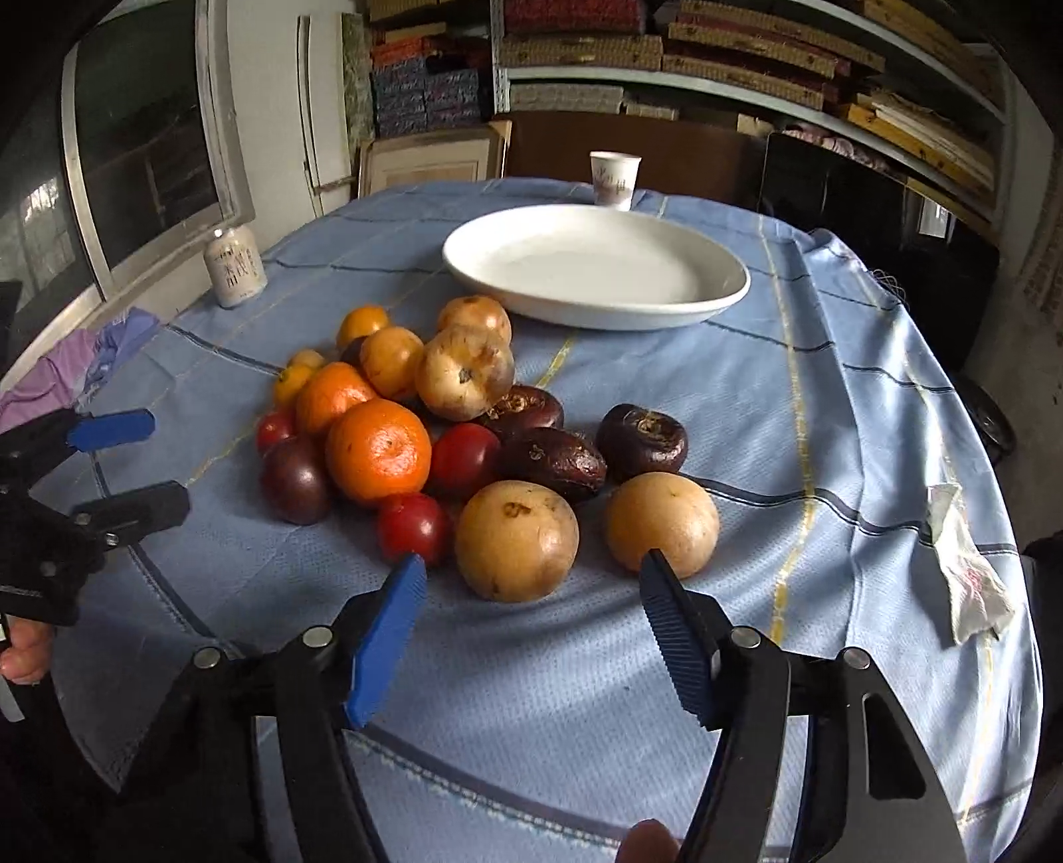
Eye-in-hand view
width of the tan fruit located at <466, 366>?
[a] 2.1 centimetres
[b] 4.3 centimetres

[b]

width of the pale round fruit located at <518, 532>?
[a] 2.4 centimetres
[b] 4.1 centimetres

[b]

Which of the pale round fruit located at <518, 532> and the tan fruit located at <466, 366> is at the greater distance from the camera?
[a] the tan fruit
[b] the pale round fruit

[a]

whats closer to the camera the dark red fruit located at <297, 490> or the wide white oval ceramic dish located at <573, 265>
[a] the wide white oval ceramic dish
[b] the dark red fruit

[b]

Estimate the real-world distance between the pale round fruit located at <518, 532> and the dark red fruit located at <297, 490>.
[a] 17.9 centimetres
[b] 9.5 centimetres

[b]

